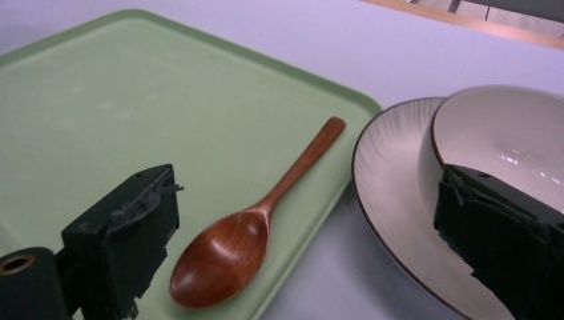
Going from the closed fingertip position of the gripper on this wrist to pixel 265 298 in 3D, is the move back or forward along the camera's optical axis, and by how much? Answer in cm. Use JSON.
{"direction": "forward", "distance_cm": 4.6}

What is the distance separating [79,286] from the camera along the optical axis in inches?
2.37

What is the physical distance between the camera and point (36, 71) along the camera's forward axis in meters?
0.305

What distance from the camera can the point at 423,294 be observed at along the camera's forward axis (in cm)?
16.4

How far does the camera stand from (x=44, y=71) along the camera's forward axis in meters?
0.305

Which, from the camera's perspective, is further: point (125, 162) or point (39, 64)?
point (39, 64)

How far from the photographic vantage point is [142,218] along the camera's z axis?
0.071 meters

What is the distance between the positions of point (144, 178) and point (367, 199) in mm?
143

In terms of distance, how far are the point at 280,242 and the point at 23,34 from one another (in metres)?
0.422

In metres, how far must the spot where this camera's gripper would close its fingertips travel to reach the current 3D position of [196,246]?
0.086

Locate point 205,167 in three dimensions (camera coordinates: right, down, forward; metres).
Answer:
(-0.058, 0.005, 0.222)

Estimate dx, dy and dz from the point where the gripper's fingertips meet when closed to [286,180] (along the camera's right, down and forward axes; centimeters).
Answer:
(-0.5, 0.6, 9.3)

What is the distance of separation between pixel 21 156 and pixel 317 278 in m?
0.245

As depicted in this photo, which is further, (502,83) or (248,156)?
(502,83)

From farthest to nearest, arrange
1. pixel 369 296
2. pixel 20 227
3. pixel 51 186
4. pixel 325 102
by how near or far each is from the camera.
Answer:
pixel 325 102
pixel 51 186
pixel 20 227
pixel 369 296

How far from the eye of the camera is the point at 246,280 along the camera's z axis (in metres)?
0.158

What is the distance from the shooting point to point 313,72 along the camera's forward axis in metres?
0.290

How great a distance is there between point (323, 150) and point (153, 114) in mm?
157

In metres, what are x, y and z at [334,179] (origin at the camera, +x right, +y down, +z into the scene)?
(0.040, 0.014, 0.215)

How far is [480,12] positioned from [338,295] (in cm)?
167.2

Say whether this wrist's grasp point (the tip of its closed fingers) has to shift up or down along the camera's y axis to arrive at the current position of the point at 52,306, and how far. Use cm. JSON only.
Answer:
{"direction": "down", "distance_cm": 1.6}

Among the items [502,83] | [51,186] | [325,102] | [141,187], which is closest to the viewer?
[141,187]

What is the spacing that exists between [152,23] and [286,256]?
35.8cm

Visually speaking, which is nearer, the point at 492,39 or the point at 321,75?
the point at 321,75

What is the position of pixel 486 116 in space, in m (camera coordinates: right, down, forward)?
(0.130, -0.028, 0.181)

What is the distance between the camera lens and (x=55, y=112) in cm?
26.2

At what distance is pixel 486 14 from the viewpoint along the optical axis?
132.9cm
